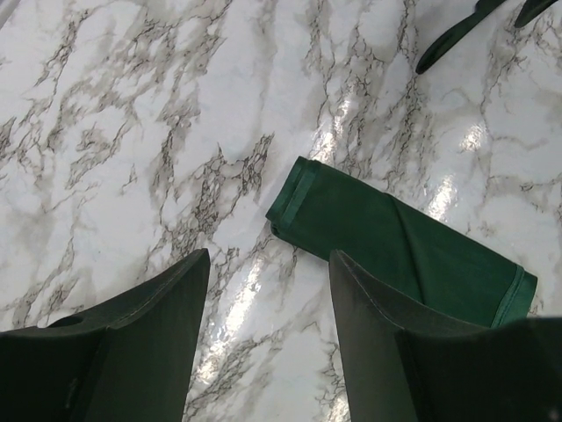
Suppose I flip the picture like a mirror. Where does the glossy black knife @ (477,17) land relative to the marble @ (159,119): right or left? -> left
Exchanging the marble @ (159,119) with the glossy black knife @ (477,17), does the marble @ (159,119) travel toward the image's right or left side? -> right
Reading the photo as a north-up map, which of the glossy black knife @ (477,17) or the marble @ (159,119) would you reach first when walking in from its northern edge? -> the glossy black knife
